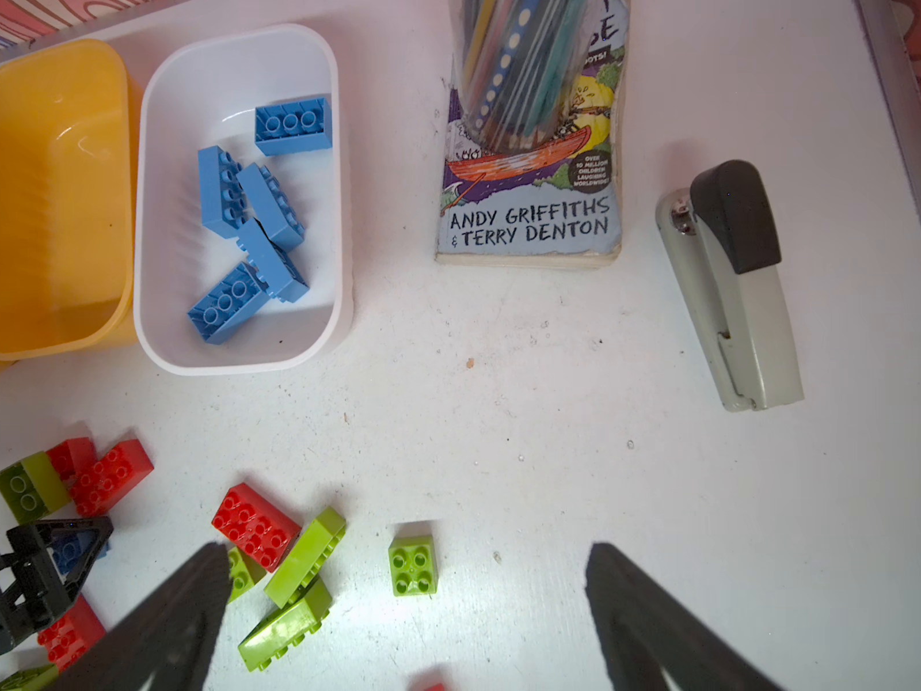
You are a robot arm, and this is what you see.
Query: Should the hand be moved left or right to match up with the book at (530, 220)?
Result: right
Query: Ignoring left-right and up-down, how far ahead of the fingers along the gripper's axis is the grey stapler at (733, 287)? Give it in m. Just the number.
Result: 0.166
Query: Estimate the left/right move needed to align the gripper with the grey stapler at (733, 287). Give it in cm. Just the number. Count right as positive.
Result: 20.8
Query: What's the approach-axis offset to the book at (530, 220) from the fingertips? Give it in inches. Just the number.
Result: 9.0
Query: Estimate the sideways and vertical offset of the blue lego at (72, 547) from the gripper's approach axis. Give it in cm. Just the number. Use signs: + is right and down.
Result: [-25.6, 18.3]
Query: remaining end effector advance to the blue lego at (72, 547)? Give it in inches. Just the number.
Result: 5.7
